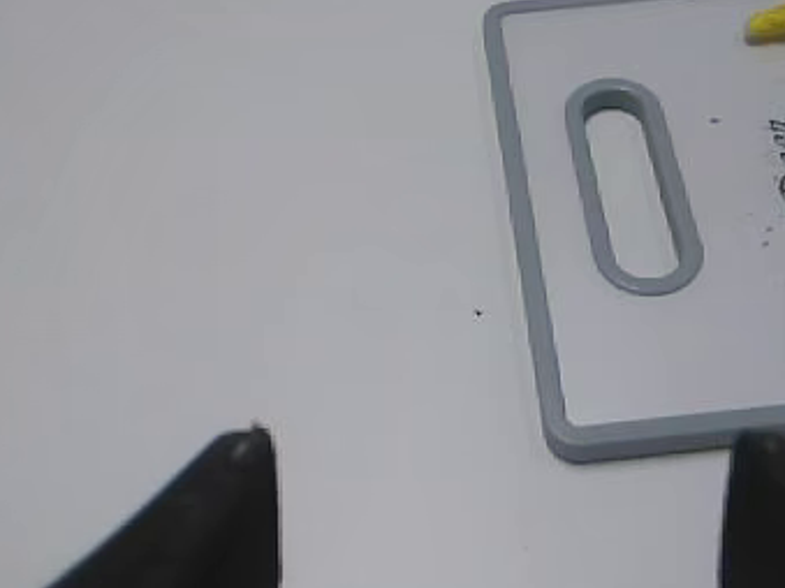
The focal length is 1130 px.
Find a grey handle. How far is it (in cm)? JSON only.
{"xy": [593, 98], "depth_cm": 48.0}
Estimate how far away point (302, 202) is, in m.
0.455
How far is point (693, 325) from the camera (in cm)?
40.4
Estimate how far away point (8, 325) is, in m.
0.423
